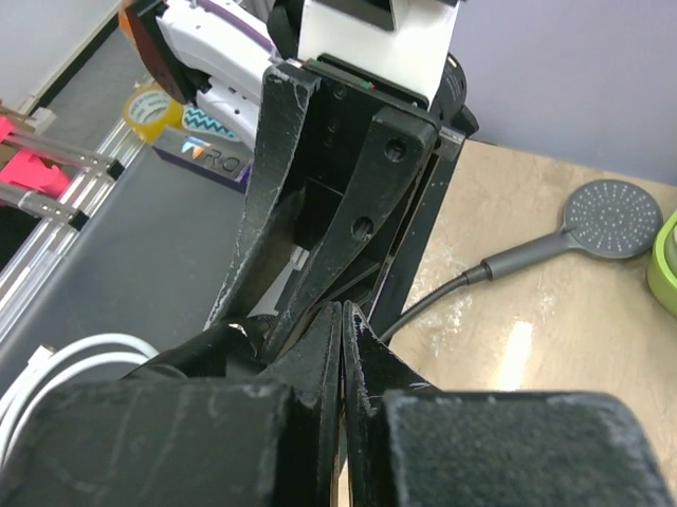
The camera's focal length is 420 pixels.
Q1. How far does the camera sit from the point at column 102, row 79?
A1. 208.6 centimeters

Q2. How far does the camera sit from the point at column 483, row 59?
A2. 57.6 centimeters

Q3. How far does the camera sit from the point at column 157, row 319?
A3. 60.7 centimeters

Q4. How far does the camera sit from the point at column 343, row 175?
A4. 18.3 centimeters

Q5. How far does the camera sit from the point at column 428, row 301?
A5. 55.2 centimeters

